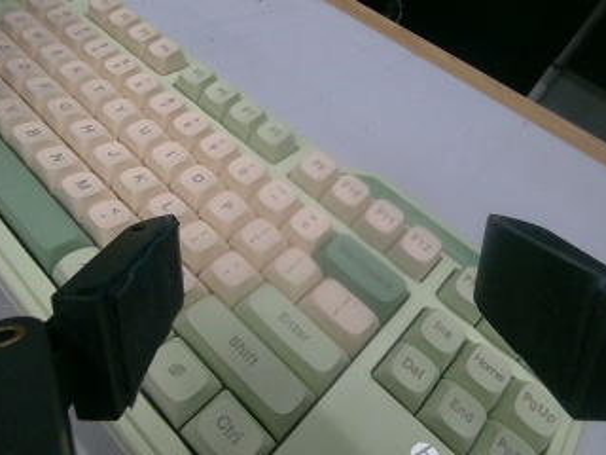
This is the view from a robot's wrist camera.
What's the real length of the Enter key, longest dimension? 3.9 centimeters
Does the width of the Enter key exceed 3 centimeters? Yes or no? No
